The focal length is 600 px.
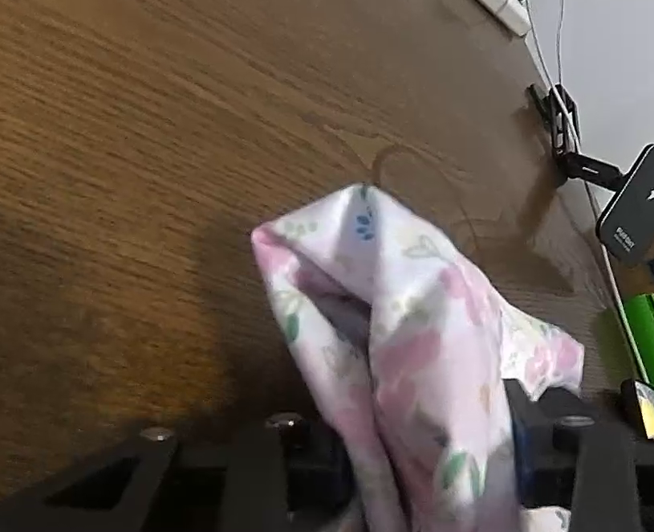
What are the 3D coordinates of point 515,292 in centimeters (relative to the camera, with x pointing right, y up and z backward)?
(9.7, -1.4, -29.6)

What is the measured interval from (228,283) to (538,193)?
1.030 feet

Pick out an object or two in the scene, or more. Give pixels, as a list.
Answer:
- pink floral garment (421, 358)

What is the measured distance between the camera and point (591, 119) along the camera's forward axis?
102.3 centimetres

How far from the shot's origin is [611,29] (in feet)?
2.78

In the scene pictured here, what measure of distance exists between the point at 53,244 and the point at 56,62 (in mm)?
54

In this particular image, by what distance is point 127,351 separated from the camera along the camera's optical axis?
129 mm

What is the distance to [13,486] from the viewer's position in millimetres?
96

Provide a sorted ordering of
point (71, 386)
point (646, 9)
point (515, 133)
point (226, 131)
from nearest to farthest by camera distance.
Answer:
1. point (71, 386)
2. point (226, 131)
3. point (515, 133)
4. point (646, 9)

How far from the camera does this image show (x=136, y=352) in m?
0.13

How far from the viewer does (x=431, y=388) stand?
10.9 cm

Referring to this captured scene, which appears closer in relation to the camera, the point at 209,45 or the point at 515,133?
the point at 209,45

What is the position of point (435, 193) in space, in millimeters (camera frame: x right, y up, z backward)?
(51, 34, -276)

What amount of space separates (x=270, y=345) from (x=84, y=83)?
90 mm

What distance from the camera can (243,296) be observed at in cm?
16.4

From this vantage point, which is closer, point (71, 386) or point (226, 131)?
point (71, 386)

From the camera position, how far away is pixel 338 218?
0.14m

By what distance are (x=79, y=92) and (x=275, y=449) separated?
110 millimetres
